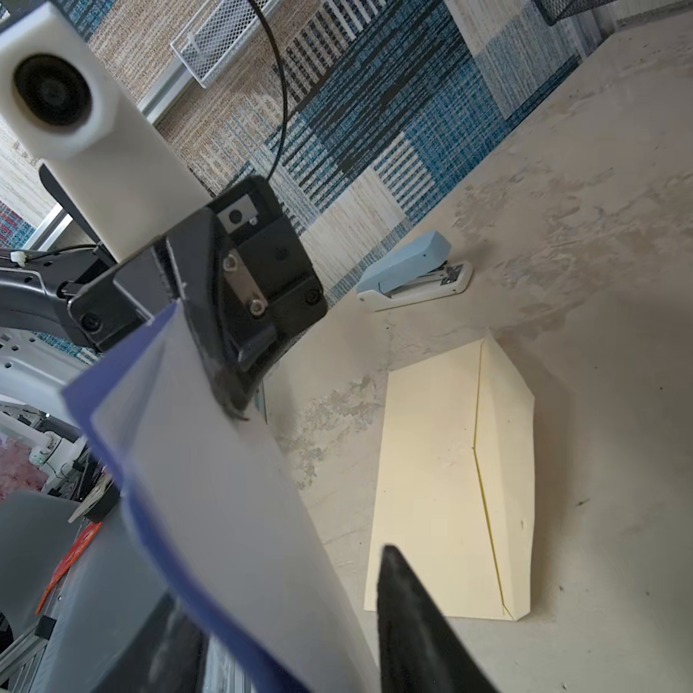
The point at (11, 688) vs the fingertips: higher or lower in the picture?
lower
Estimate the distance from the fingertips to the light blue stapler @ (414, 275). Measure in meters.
about 0.416 m
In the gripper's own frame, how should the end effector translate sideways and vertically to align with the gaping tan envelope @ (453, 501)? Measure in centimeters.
right 12.1 cm; down 14.8 cm
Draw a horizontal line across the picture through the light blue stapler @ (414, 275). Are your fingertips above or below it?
below
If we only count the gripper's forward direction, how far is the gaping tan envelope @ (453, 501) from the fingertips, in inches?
about 6.2 in
